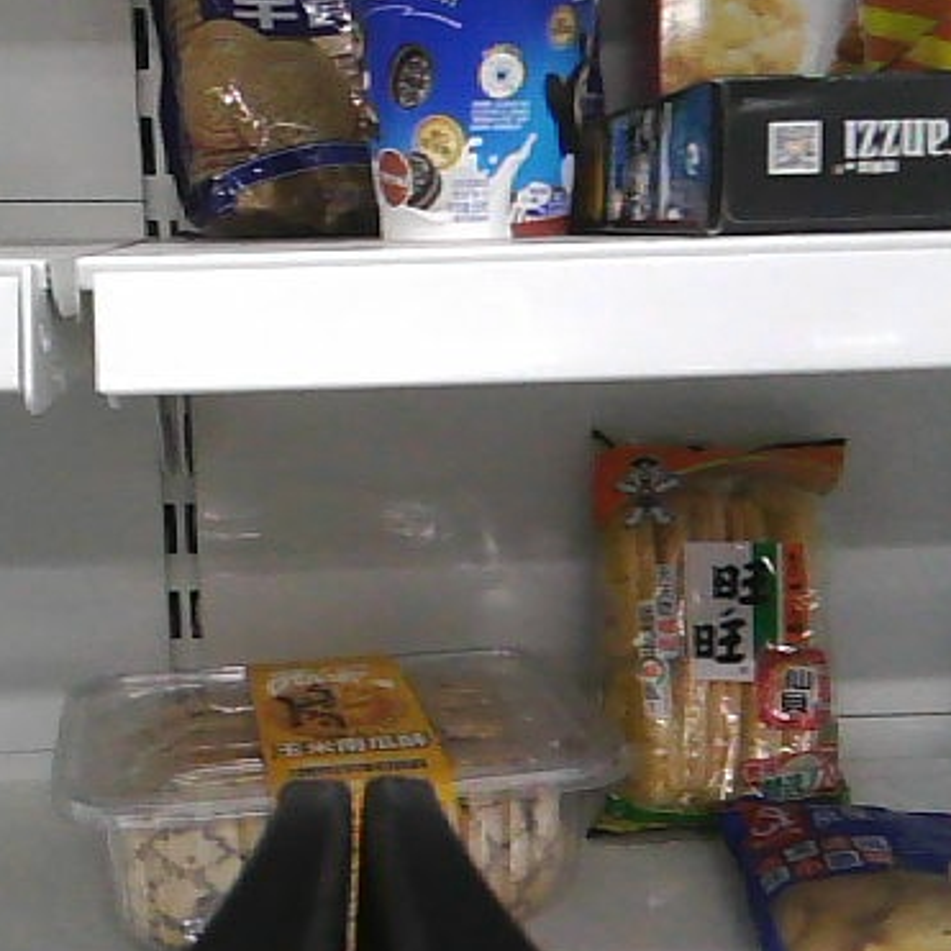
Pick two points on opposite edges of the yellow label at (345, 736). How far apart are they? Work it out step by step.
Actual size: about 7.2 cm
Opposite edges: (263, 743), (434, 730)
Size in pixels = sqrt((434 - 263)^2 + (743 - 730)^2) = 171 px
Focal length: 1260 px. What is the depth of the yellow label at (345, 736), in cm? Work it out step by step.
Distance from the camera = focal length * actual size / size in pixels = 1260 * 7.2 / 171 = 53.1 cm
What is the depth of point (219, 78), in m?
0.525
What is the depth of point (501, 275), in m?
0.285
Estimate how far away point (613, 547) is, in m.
0.644
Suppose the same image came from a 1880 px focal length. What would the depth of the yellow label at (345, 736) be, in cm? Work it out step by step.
Distance from the camera = focal length * actual size / size in pixels = 1880 * 7.2 / 171 = 79.2 cm
